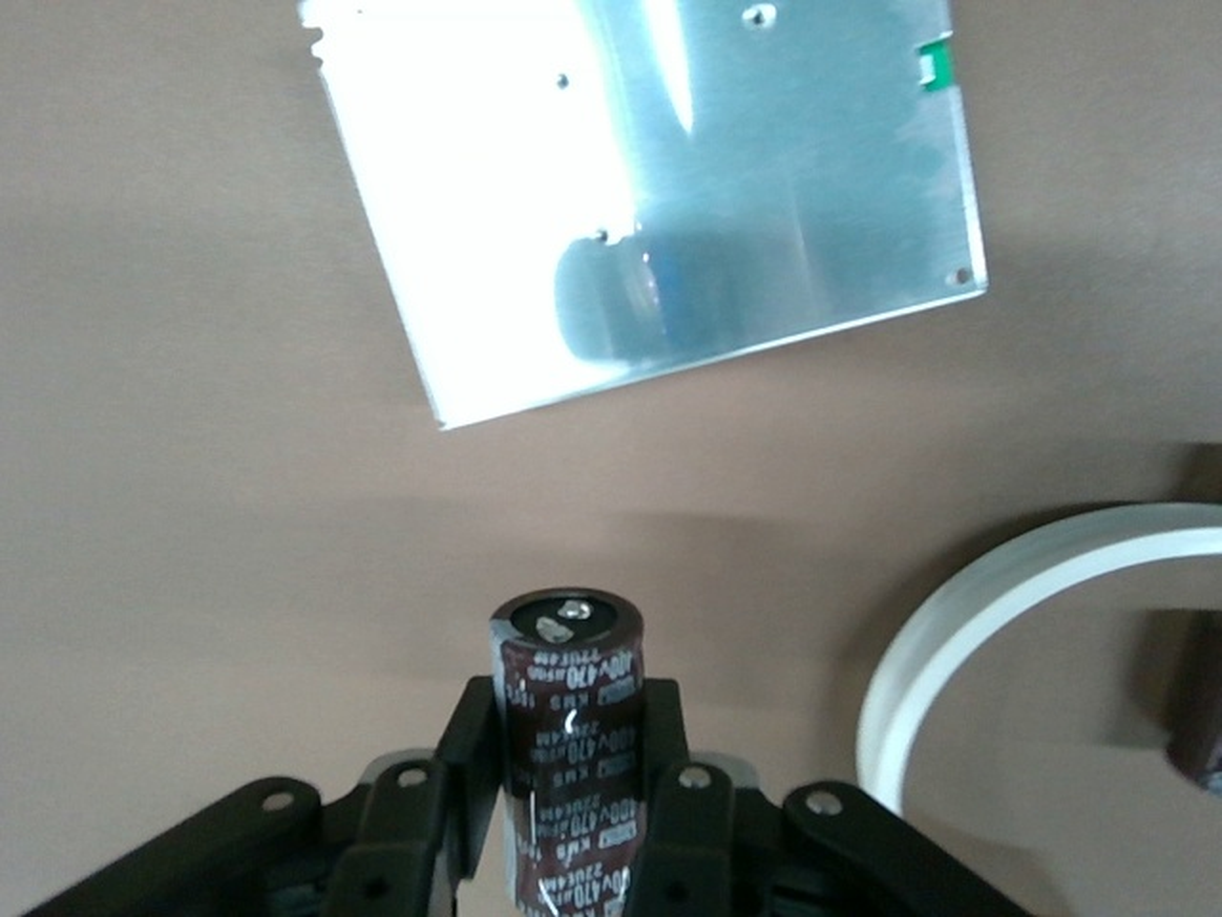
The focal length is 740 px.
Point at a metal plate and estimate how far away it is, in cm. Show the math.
Pixel: (617, 191)
Opposite edges: (368, 217), (952, 71)
Span in the image = √((952 − 368)² + (217 − 71)²) = 602 px
Actual span ≈ 12.9 cm
Distance from the camera = focal length × actual span ÷ span in the image = 740 × 12.9 ÷ 602 = 15.9 cm
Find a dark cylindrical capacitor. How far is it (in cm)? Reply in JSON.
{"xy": [566, 644], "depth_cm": 13.6}
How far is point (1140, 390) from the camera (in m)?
0.201
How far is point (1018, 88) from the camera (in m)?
0.183
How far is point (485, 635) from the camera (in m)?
0.240
